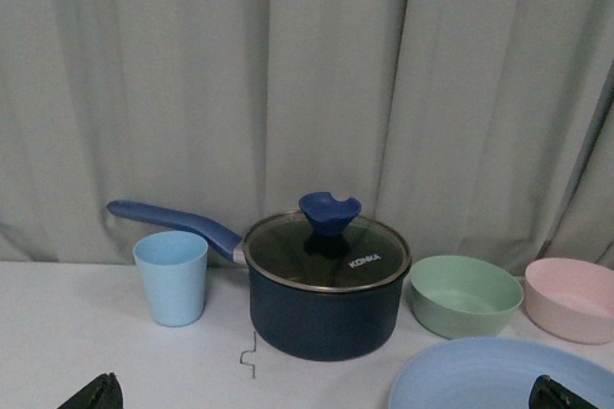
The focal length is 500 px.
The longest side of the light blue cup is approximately 4.1 inches.
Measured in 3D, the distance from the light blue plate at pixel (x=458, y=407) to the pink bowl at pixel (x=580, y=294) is 10.9 inches.
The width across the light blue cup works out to 2.5 inches.
